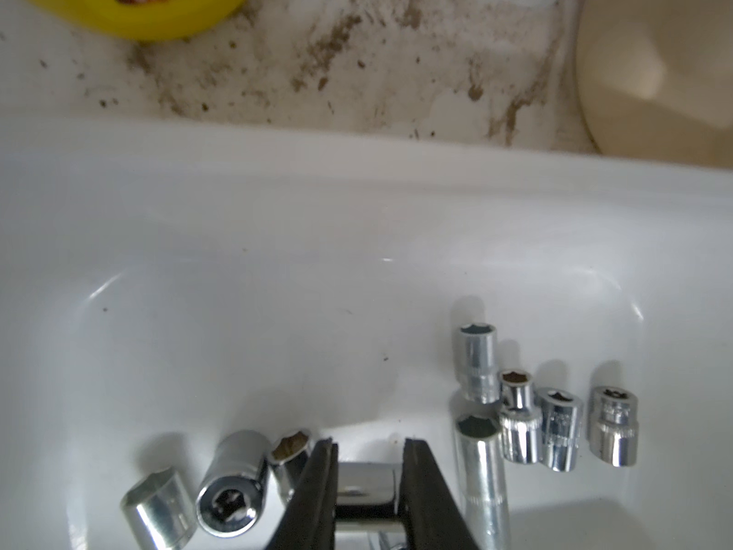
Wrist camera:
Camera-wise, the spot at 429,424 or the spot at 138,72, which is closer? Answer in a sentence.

The spot at 138,72 is closer to the camera.

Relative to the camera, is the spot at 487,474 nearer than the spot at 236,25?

nope

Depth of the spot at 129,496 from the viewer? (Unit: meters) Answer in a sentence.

It's 0.093 metres away.

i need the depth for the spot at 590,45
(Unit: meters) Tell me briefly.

Maybe 0.093 metres.

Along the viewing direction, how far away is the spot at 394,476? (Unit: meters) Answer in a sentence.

The spot at 394,476 sits about 0.089 metres away.

